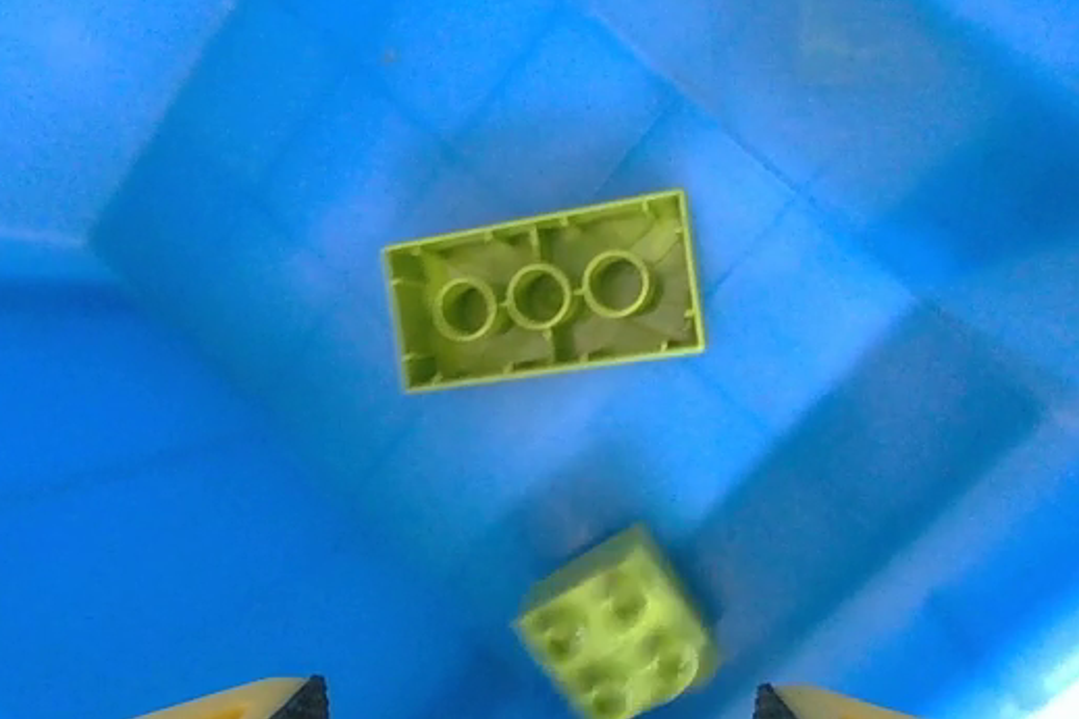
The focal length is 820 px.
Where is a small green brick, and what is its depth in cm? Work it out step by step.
Location: (610, 626)
Opposite edges: (549, 673), (683, 593)
Span in pixels = sqrt((683 - 549)^2 + (673 - 593)^2) = 156 px
Physical span ≈ 3.3 cm
Depth = focal length * physical span / span in pixels = 820 * 3.3 / 156 = 17.3 cm
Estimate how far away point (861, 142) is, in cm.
11.6
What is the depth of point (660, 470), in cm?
18.8
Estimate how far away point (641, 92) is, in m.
0.18
